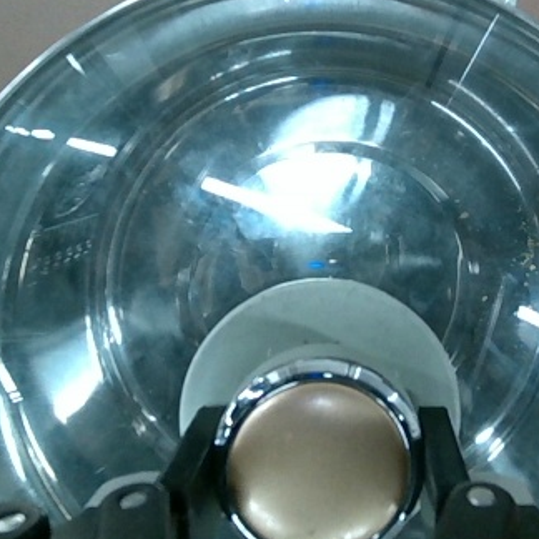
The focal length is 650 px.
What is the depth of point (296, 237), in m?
0.239
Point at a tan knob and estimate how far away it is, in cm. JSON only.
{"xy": [316, 476], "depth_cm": 13.3}
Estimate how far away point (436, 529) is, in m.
0.105
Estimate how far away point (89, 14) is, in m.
0.313
